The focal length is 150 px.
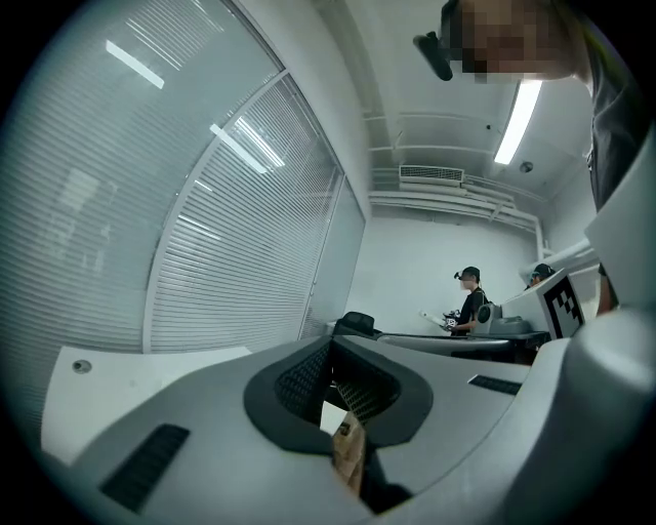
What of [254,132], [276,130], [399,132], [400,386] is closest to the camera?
[400,386]

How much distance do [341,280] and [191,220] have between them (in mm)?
1625

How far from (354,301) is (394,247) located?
3.321 ft

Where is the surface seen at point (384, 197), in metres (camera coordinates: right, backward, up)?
(0.844, -2.197, 0.971)

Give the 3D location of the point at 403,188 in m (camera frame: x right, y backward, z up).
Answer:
(1.058, -1.982, 1.045)

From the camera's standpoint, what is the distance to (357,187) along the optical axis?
1.81 metres

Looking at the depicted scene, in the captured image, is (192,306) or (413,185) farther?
(413,185)

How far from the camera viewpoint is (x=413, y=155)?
1927mm

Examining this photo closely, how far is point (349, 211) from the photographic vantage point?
5.850 feet

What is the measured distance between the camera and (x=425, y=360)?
0.07 m

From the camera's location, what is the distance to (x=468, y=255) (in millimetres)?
1827

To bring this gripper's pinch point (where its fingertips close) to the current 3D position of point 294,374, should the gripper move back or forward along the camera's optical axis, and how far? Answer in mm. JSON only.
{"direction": "back", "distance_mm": 44}

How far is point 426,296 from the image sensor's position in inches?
74.37

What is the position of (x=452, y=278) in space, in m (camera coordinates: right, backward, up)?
(1.729, -1.835, -0.252)

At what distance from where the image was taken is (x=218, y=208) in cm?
55.9

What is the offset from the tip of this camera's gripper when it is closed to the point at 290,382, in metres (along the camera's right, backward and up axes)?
(-0.027, 0.046, -0.008)

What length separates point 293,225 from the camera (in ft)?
3.31

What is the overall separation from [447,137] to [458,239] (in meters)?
1.47

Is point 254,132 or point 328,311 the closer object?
point 254,132

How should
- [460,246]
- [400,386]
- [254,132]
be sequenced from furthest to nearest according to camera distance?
[460,246]
[254,132]
[400,386]

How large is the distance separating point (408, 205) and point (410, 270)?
3.188 ft

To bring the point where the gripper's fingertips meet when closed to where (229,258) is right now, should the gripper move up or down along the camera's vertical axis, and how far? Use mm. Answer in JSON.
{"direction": "up", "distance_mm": 61}

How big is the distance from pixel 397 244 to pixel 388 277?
1.733ft

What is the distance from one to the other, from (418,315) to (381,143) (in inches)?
102.14

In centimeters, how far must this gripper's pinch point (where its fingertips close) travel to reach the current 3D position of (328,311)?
165.0

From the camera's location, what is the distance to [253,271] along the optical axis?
30.92 inches

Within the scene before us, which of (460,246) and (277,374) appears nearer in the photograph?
(277,374)
